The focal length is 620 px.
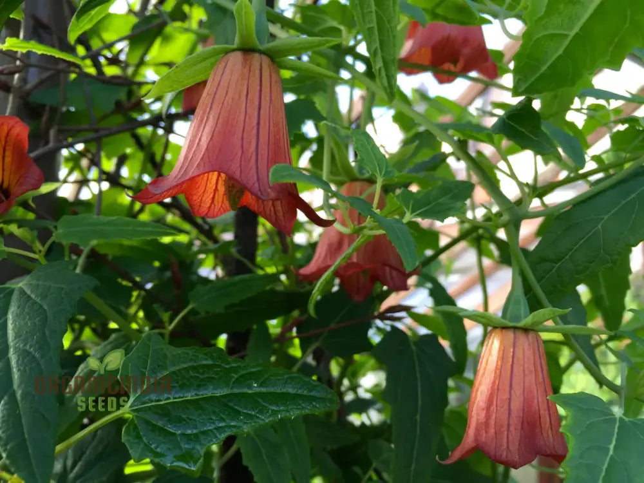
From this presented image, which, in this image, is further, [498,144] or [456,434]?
[456,434]

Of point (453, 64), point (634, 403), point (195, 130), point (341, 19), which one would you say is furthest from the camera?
point (453, 64)

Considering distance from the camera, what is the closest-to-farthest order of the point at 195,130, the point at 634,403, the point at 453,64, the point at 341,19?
1. the point at 195,130
2. the point at 634,403
3. the point at 341,19
4. the point at 453,64

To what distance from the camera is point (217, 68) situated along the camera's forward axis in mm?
302

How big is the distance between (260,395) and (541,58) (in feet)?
0.65

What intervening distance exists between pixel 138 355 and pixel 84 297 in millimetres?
97

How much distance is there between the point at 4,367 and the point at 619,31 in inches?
12.0

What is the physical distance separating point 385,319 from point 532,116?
0.57 ft

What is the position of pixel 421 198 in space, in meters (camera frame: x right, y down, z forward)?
(0.05, -0.02, 0.31)

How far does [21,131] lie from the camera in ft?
1.17

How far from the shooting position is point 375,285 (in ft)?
1.62

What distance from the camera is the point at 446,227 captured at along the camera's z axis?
6.97 ft

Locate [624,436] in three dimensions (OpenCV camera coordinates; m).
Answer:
(0.13, 0.08, 0.26)

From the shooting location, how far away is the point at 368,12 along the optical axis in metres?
0.27

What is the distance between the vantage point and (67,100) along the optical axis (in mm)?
527

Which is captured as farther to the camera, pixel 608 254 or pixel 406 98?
pixel 406 98

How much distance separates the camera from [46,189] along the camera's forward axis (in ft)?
1.28

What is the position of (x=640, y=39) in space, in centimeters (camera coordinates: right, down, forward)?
(14, -9, 28)

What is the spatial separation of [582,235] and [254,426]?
0.21m

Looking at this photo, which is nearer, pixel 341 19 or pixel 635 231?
pixel 635 231

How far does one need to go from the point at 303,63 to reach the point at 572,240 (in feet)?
0.60

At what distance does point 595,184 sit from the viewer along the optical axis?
41 centimetres

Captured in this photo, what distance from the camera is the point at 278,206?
1.05 ft
